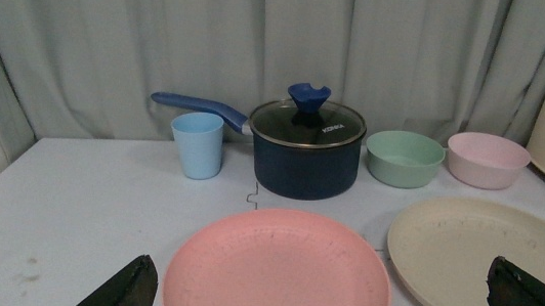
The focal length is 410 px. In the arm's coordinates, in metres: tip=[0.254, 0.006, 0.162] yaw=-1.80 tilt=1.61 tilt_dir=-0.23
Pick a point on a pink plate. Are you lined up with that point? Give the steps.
Pink plate: pixel (277, 296)
Going straight down, the gripper lands: below the image
Offset right in the image ≈ 0.003 m
Offset up in the image ≈ 0.237 m
Image right, in the arm's axes = (cos(yaw), sin(yaw)) = (cos(-1.80), sin(-1.80)) = (-0.227, -0.974)
Image up, in the arm's axes = (-sin(yaw), cos(yaw)) = (0.974, -0.227)
Move = offset right × image right + offset up × image up = 0.003 × (-0.227, -0.974) + 0.237 × (0.974, -0.227) = (0.230, -0.057) m
Goal = tip + move = (0.254, 0.006) + (0.230, -0.057) = (0.484, -0.051) m
Distance to move = √(0.230² + (-0.057)²) = 0.237 m
Lined up (within 0.02 m)? 0.237 ≥ 0.02, so no
